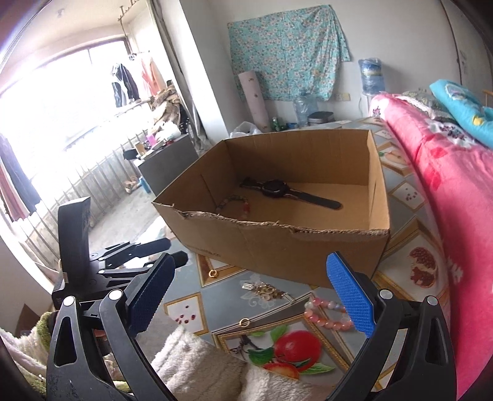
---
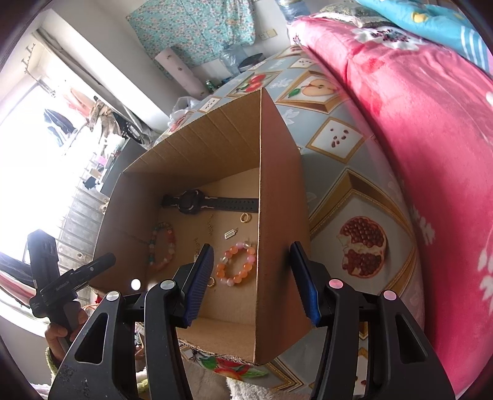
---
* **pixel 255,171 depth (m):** 0.26
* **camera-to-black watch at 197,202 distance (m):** 0.28
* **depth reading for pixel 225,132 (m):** 0.21
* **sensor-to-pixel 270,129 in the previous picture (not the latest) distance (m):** 2.11
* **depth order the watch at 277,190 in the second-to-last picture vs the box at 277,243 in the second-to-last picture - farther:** watch
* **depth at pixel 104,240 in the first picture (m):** 1.39
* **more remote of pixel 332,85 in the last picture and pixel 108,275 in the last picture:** pixel 332,85 in the last picture
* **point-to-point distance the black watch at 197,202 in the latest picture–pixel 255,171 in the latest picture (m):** 0.10
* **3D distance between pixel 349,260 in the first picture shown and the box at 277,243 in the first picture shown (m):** 0.07
